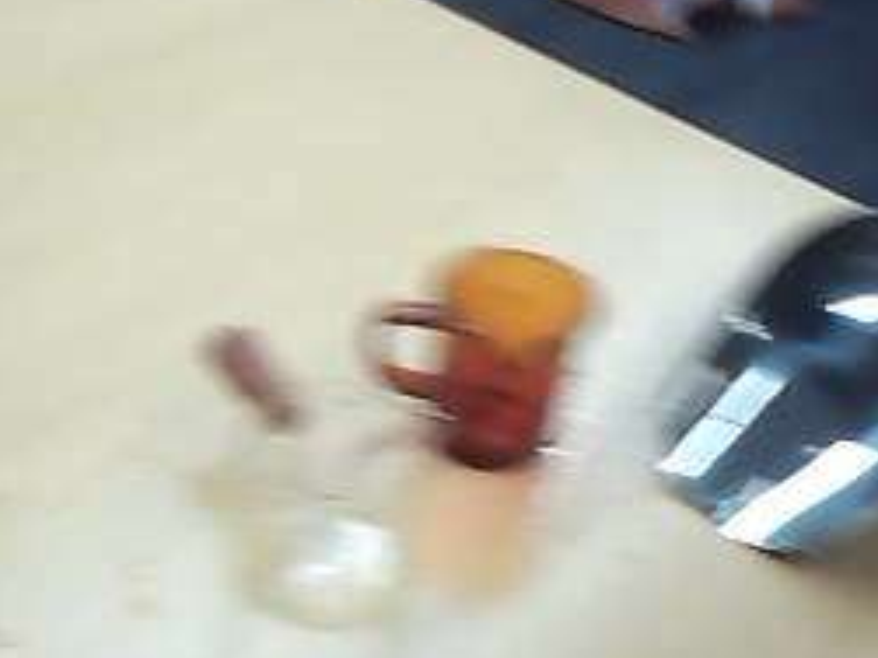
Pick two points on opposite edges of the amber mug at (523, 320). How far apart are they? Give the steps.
Real size: about 6.9 cm
Edge pixels: (429, 405), (575, 274)
Apparent size = sqrt((575 - 429)^2 + (405 - 274)^2) = 196 px
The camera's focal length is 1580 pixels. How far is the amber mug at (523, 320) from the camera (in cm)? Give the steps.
Depth = focal length * real size / apparent size = 1580 * 6.9 / 196 = 55.6 cm
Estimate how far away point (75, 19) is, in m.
0.80
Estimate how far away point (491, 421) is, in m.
0.56
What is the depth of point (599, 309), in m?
0.65
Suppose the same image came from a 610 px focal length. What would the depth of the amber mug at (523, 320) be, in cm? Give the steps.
Depth = focal length * real size / apparent size = 610 * 6.9 / 196 = 21.5 cm
